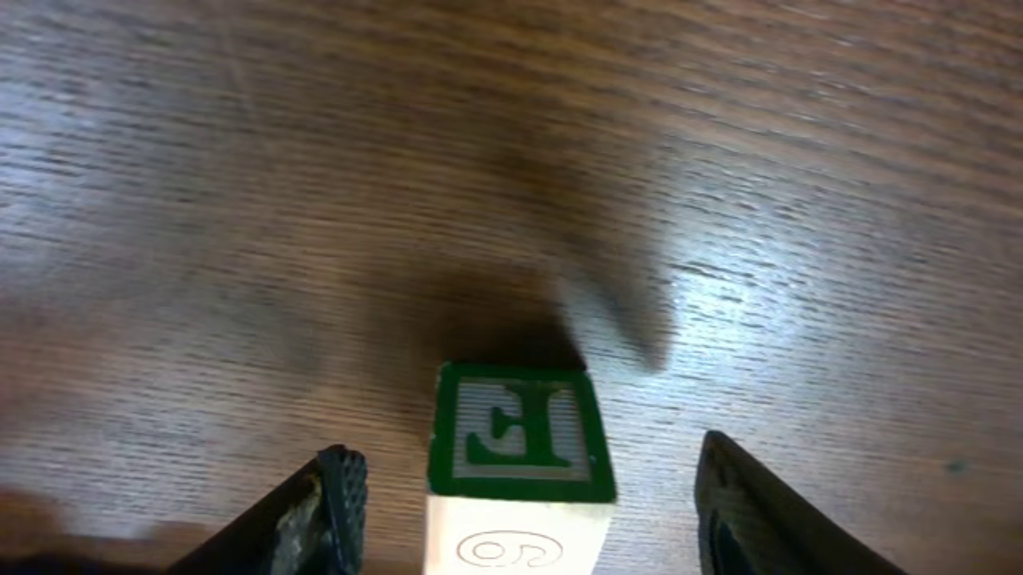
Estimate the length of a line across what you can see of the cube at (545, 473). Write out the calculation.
True size ≈ 2.9 cm
Edges: (428, 468), (612, 476)
Size in pixels = sqrt((612 - 428)^2 + (476 - 468)^2) = 184 px
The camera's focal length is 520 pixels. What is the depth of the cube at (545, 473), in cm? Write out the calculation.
Depth = focal length * true size / size in pixels = 520 * 2.9 / 184 = 8.2 cm
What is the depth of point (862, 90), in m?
0.08
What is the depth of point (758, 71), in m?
0.07
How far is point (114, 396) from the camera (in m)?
0.11
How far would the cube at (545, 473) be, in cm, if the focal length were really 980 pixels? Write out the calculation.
Depth = focal length * true size / size in pixels = 980 * 2.9 / 184 = 15.4 cm
